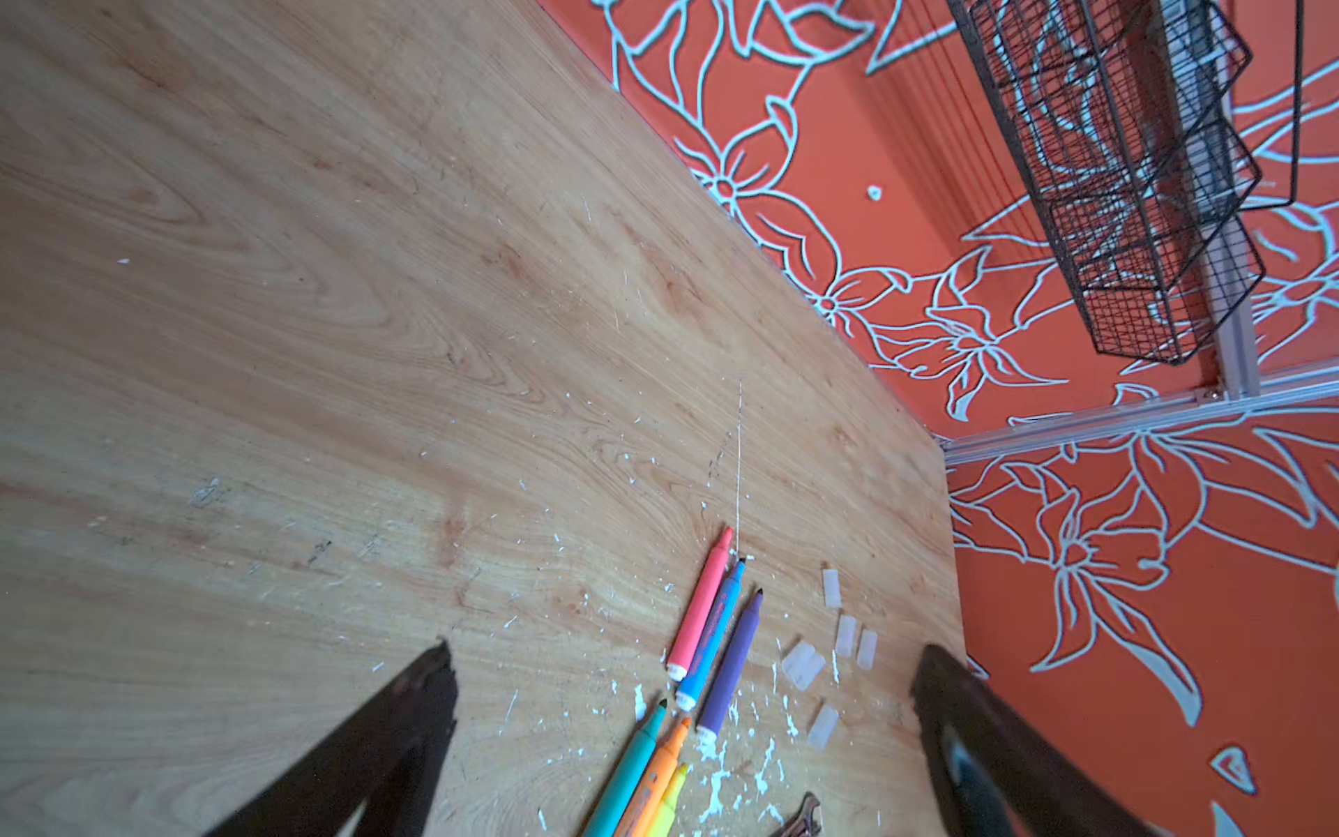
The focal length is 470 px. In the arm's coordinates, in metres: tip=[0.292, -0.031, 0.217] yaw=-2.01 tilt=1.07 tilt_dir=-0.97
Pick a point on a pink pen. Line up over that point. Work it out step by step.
Pink pen: at (690, 632)
Spot straight below the gripper: (393, 638)
Error right in the picture ≈ 0.198 m
Error up in the picture ≈ -0.003 m
Picture right, in the arm's axes = (cos(yaw), sin(yaw)) = (cos(-2.01), sin(-2.01)) = (-0.425, -0.905)
Picture up, in the arm's axes = (-sin(yaw), cos(yaw)) = (0.905, -0.425)
Move = error right × picture right + error up × picture up = 0.198 × (-0.425, -0.905) + (-0.003) × (0.905, -0.425) = (-0.087, -0.178) m
Goal = tip + move = (0.292, -0.031) + (-0.087, -0.178) = (0.205, -0.209) m
Length of the move = √((-0.087)² + (-0.178)²) = 0.198 m
Lined up to begin with (within 0.02 m)? 0.198 ≥ 0.02, so no
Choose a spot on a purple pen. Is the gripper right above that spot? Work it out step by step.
Purple pen: at (741, 640)
Spot straight below the gripper: (393, 638)
Error right in the picture ≈ 0.257 m
Error up in the picture ≈ -0.011 m
Picture right, in the arm's axes = (cos(yaw), sin(yaw)) = (cos(-2.01), sin(-2.01)) = (-0.425, -0.905)
Picture up, in the arm's axes = (-sin(yaw), cos(yaw)) = (0.905, -0.425)
Move = error right × picture right + error up × picture up = 0.257 × (-0.425, -0.905) + (-0.011) × (0.905, -0.425) = (-0.119, -0.228) m
Goal = tip + move = (0.292, -0.031) + (-0.119, -0.228) = (0.173, -0.259) m
Length of the move = √((-0.119)² + (-0.228)²) = 0.257 m
Lined up (within 0.02 m)? 0.257 ≥ 0.02, so no
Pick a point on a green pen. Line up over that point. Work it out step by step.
Green pen: at (611, 806)
Spot straight below the gripper: (393, 638)
Error right in the picture ≈ 0.130 m
Error up in the picture ≈ -0.089 m
Picture right, in the arm's axes = (cos(yaw), sin(yaw)) = (cos(-2.01), sin(-2.01)) = (-0.425, -0.905)
Picture up, in the arm's axes = (-sin(yaw), cos(yaw)) = (0.905, -0.425)
Move = error right × picture right + error up × picture up = 0.130 × (-0.425, -0.905) + (-0.089) × (0.905, -0.425) = (-0.136, -0.080) m
Goal = tip + move = (0.292, -0.031) + (-0.136, -0.080) = (0.156, -0.111) m
Length of the move = √((-0.136)² + (-0.080)²) = 0.158 m
Lined up to begin with (within 0.02 m)? 0.158 ≥ 0.02, so no
